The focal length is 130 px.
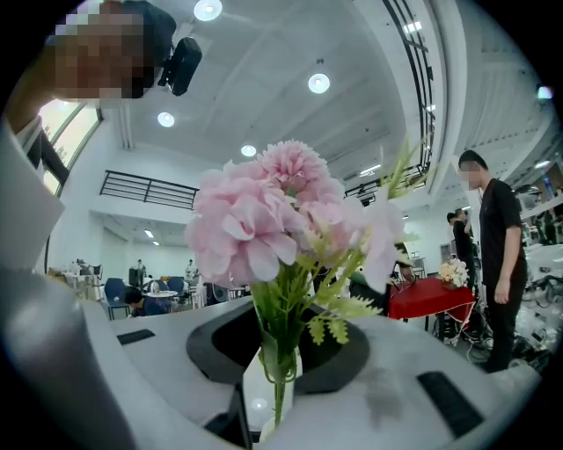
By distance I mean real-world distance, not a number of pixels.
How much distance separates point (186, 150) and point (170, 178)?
6.039 feet

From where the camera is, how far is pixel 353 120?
4101 millimetres

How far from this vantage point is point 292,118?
4.237m

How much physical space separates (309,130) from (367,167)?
411.2 centimetres

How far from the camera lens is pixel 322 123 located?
4435 mm

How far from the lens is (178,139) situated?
3.960 meters

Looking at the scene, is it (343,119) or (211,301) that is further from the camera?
(343,119)

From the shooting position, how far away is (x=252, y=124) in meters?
4.220

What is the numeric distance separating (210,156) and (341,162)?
6.551 meters

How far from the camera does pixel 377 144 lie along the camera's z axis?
16.052 ft

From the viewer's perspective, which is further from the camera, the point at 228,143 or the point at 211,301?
the point at 228,143

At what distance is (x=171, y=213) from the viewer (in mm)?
3403

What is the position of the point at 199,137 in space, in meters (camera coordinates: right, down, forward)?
(-3.330, -3.746, 4.221)

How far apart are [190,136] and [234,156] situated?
2068 millimetres

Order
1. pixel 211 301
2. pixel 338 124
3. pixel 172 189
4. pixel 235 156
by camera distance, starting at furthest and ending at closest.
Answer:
pixel 235 156
pixel 338 124
pixel 172 189
pixel 211 301

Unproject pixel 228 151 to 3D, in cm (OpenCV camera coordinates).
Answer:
(-235.7, -347.2, 514.9)

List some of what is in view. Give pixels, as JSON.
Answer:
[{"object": "blooms", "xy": [273, 215]}]

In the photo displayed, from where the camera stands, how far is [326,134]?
16.094ft
